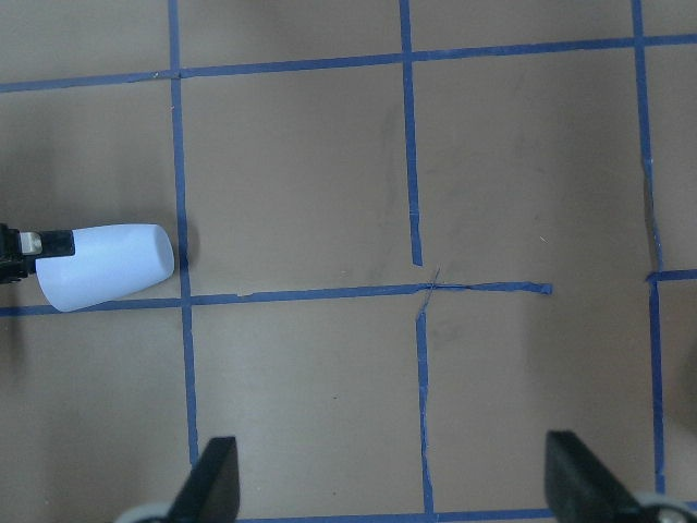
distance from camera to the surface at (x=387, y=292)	52cm.
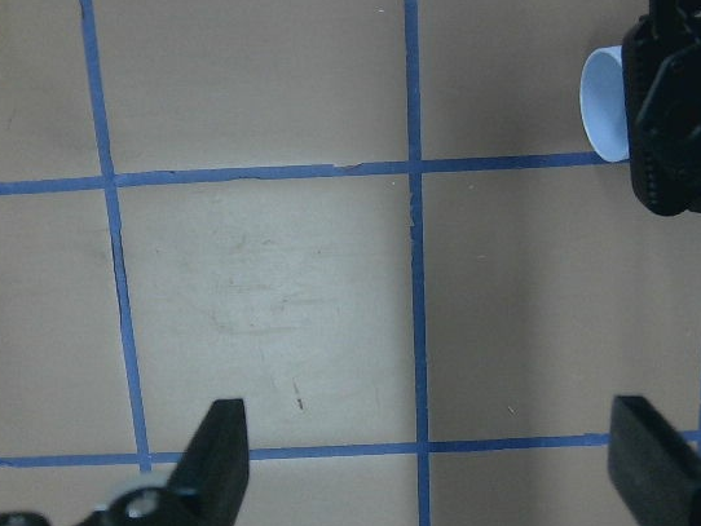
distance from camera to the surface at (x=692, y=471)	11cm.
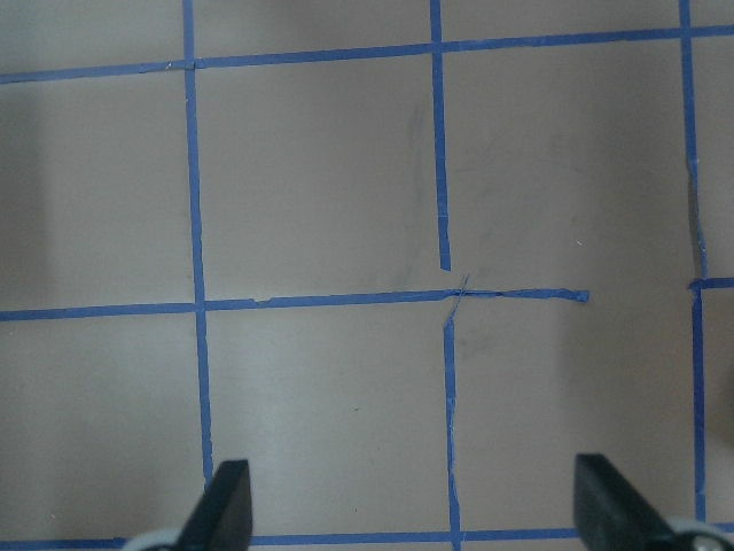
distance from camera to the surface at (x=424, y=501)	52cm.
